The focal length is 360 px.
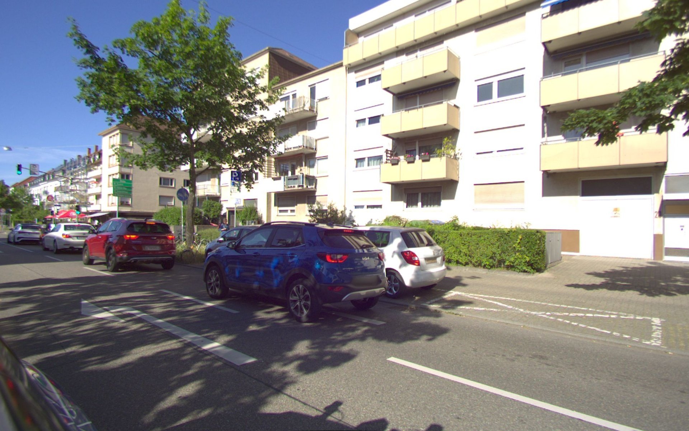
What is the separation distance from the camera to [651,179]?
46.7 ft

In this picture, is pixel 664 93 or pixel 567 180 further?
pixel 567 180

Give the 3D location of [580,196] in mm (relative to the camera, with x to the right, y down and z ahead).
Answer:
(10509, -769, 15617)

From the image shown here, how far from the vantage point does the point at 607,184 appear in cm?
1512

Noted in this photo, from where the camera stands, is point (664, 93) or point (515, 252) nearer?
point (664, 93)

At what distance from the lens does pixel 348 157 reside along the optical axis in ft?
80.3

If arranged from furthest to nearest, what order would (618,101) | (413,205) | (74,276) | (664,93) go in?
(413,205), (74,276), (618,101), (664,93)

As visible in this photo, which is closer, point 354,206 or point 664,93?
point 664,93

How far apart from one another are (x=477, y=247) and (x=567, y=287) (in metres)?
3.03

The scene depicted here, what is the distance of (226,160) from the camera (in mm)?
16884

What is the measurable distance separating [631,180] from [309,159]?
63.0ft

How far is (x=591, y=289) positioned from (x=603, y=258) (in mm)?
7351

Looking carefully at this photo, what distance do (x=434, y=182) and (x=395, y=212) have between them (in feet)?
9.88

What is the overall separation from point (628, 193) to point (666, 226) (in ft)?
5.67

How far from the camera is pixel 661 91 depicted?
182 inches

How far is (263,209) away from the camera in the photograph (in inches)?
1174

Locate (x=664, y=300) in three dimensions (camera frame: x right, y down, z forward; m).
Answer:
(6.61, 1.69, 7.27)

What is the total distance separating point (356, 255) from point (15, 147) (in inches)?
1783

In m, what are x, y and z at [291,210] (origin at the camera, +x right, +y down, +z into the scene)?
(-3.84, -0.30, 28.69)

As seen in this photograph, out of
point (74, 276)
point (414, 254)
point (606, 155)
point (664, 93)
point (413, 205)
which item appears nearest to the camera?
point (664, 93)

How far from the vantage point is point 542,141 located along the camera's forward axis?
606 inches

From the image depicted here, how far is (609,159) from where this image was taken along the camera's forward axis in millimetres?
13780

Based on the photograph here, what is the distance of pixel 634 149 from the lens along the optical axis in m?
13.3
